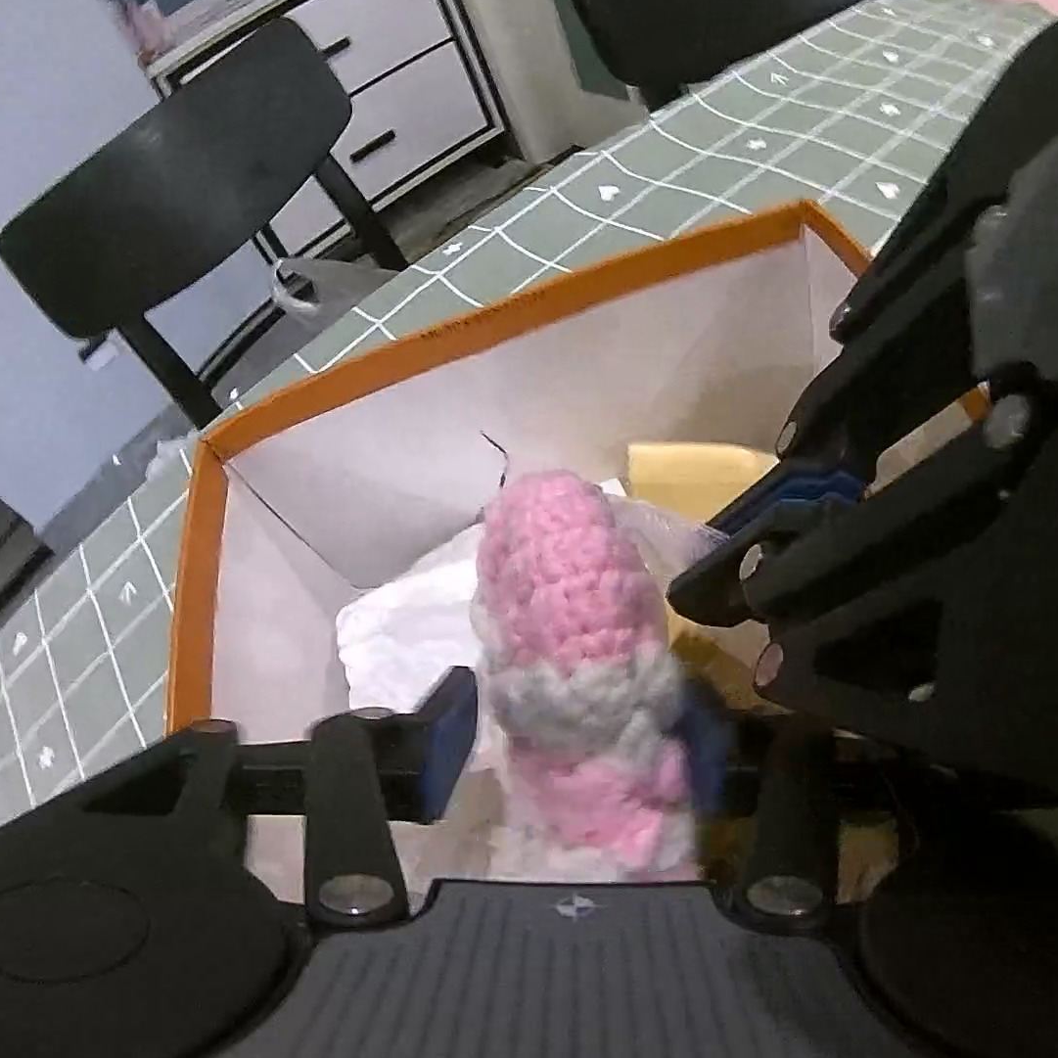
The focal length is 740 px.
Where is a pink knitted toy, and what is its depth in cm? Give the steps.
Pixel: (577, 677)
Endpoints: (479, 686), (680, 671)
Apparent size = √((680 - 479)² + (686 - 671)²) = 202 px
Physical size ≈ 3.4 cm
Depth = focal length × physical size / apparent size = 740 × 3.4 / 202 = 12.5 cm
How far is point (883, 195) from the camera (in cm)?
36.8
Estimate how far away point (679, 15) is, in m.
0.534
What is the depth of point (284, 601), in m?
0.237
